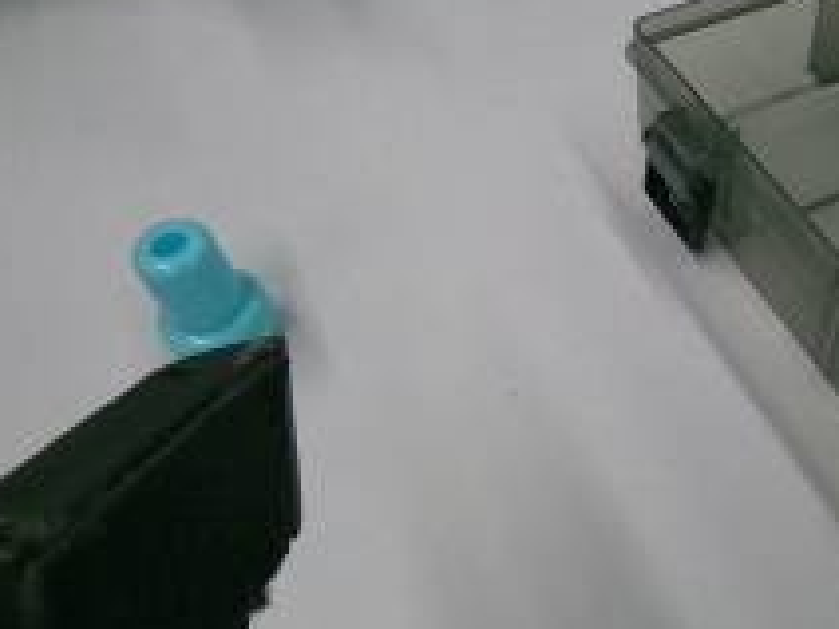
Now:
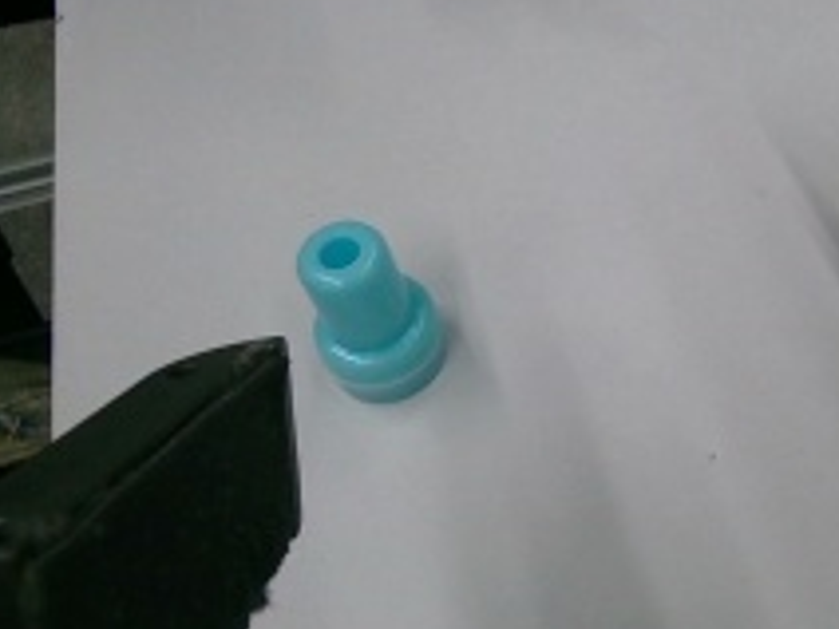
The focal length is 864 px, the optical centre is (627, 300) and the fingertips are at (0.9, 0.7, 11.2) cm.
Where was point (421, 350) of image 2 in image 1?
[255, 329]
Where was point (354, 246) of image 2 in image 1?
[182, 239]
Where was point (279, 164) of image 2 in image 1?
[125, 193]
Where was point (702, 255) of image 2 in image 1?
[504, 234]
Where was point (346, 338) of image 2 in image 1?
[186, 323]
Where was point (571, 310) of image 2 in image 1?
[392, 288]
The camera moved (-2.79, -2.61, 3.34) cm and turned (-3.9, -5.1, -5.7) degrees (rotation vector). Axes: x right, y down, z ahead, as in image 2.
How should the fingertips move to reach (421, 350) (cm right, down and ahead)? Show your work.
Match in image 1: (255, 329)
Lens distortion: small
With the camera's turn undone = (255, 329) rotated by (3.9, 5.1, 5.7) degrees = (344, 238)
Parallax in y = 238 − 350 = -112 px
Pixels from centre = 238 − 300 = -62 px
Depth = (focal length × move down − pixels from centre × move ahead) ÷ parallax = (864 × (-2.61) − (-62) × 3.34) ÷ (-112) = (-2255.04 − (-207.08)) ÷ (-112) = -2047.96 ÷ (-112) = 18.3 cm
Right of the camera = (x − centre x) × depth ÷ focal length = (421 − 627) × 18.3 ÷ 864 = -4.4 cm
Down from the camera = (y − centre y) × depth ÷ focal length = (350 − 300) × 18.3 ÷ 864 = 1.1 cm
Offset = (right, down, depth) − fingertips = (-4.4, 1.1, 18.3) − (0.9, 0.7, 11.2) = (-5.3, 0.4, 7.1) cm
Between the fingers? no
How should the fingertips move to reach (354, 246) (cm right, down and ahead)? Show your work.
Match in image 1: (182, 239)
Lens distortion: small
With the camera's turn undone = (182, 239) rotated by (3.9, 5.1, 5.7) degrees = (283, 144)
Parallax in y = 144 − 246 = -102 px
Pixels from centre = 144 − 300 = -156 px
Depth = (focal length × move down − pixels from centre × move ahead) ÷ parallax = (864 × (-2.61) − (-156) × 3.34) ÷ (-102) = (-2255.04 − (-521.04)) ÷ (-102) = -1734 ÷ (-102) = 17.0 cm
Right of the camera = (x − centre x) × depth ÷ focal length = (354 − 627) × 17.0 ÷ 864 = -5.4 cm
Down from the camera = (y − centre y) × depth ÷ focal length = (246 − 300) × 17.0 ÷ 864 = -1.1 cm
Offset = (right, down, depth) − fingertips = (-5.4, -1.1, 17.0) − (0.9, 0.7, 11.2) = (-6.3, -1.8, 5.8) cm
Between the fingers? no
